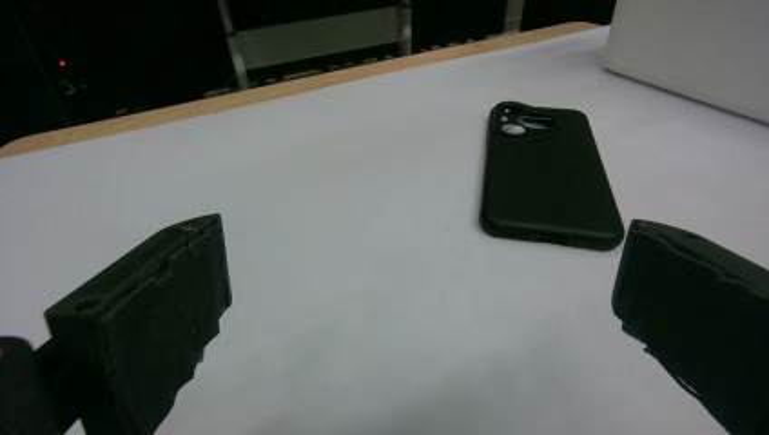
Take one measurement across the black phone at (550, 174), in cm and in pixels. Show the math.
Real size ~ 7.5 cm
Edge pixels: (486, 166), (608, 183)
Size in pixels = sqrt((608 - 486)**2 + (183 - 166)**2) = 123 px
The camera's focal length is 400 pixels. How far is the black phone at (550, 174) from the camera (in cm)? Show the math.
Distance = focal length * real size / size in pixels = 400 * 7.5 / 123 = 24.4 cm
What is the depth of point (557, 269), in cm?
20.4
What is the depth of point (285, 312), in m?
0.19
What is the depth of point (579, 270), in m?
0.20
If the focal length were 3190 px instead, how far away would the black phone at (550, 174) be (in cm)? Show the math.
Distance = focal length * real size / size in pixels = 3190 * 7.5 / 123 = 194.5 cm
